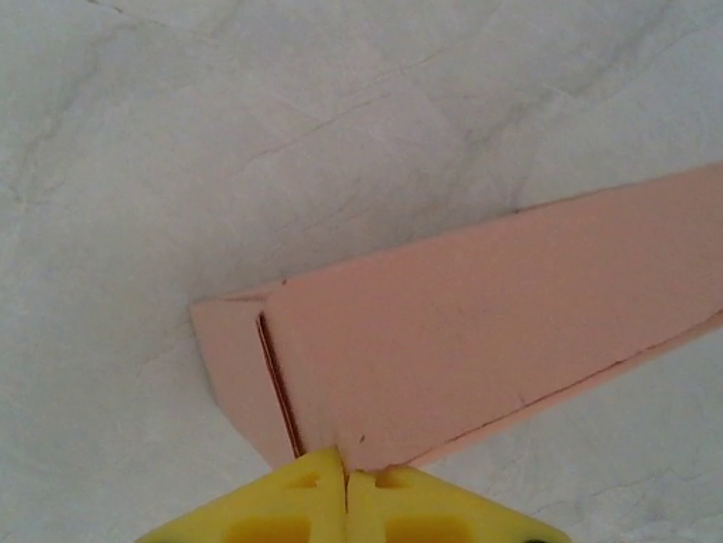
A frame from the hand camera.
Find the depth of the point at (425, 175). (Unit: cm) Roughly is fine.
23 cm
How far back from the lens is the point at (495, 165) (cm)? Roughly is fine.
25 cm
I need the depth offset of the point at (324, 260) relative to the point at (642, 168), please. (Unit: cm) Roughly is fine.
-7 cm
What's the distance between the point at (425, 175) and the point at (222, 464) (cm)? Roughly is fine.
14 cm
